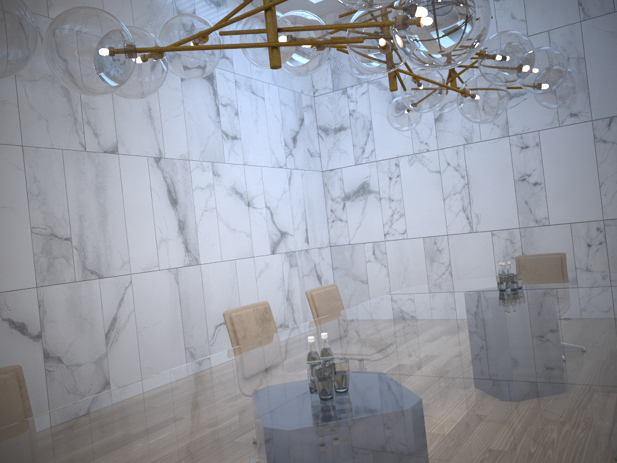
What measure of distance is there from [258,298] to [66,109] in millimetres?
3371

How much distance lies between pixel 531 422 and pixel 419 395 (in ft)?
1.41

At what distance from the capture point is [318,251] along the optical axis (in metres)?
8.54

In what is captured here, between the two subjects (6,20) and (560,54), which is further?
(560,54)

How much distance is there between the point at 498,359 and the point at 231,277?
4.89 meters

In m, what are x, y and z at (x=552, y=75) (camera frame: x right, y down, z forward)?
(1.43, -0.91, 3.13)

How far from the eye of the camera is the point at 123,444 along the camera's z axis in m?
1.69

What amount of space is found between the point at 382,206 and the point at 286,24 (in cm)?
616

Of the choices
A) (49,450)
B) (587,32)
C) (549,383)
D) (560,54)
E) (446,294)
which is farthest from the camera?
(587,32)

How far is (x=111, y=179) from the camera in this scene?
544cm

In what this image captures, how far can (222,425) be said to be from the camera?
177 cm

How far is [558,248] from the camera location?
6.95 meters

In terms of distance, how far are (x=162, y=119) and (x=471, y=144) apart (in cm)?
420

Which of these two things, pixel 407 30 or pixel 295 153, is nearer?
pixel 407 30

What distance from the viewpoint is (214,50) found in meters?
2.37

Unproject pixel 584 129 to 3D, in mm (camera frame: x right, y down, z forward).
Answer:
(3470, -1278, 6726)

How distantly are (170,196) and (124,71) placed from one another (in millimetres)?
4425

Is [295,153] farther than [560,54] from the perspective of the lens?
Yes

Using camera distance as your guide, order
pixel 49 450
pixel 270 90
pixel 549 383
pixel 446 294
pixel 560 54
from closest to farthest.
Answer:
pixel 49 450, pixel 549 383, pixel 560 54, pixel 446 294, pixel 270 90

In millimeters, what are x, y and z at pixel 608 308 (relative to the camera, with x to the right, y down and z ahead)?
(1713, 442, 3053)

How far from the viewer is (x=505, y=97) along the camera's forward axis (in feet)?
9.84

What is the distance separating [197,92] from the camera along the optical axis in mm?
6606

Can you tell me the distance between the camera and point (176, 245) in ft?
19.9
